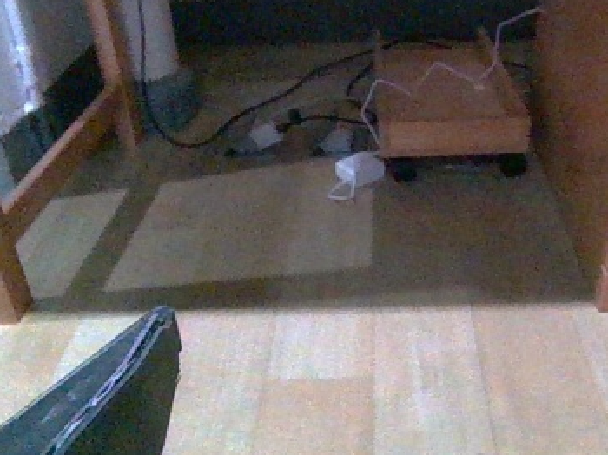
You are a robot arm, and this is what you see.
Report the point-to-point distance between the surface at (x=539, y=84) and the surface at (x=452, y=256).
[A] 341 mm
[B] 1537 mm
[C] 563 mm
[D] 931 mm
Answer:
[A] 341 mm
Report the point-to-point distance between the white adapter at (x=358, y=174) and the wheeled wooden trolley at (x=449, y=112).
[A] 210 mm
[B] 492 mm
[C] 322 mm
Answer:
[A] 210 mm
Report the point-to-point distance between the surface at (x=447, y=438) and the surface at (x=325, y=139).
[A] 1425 mm
[B] 704 mm
Answer:
[B] 704 mm
Report the point-to-point distance between the surface at (x=152, y=0) and the surface at (x=384, y=200).
[A] 1077 mm
[B] 575 mm
[C] 306 mm
Answer:
[B] 575 mm
How far is the white adapter at (x=358, y=174) from where the picture was taken?
[A] 1177 mm
[B] 1737 mm
[C] 797 mm
[D] 2565 mm
Answer:
[A] 1177 mm
So how far away from us is the surface at (x=539, y=84) in this picture?
[A] 1648 mm
[B] 1094 mm
[C] 726 mm
[D] 482 mm
Answer:
[B] 1094 mm
If I'm looking through this camera, how far away is the wheeled wooden trolley at (x=449, y=112)?
[A] 1222 mm
[B] 2314 mm
[C] 4379 mm
[D] 646 mm
Answer:
[A] 1222 mm
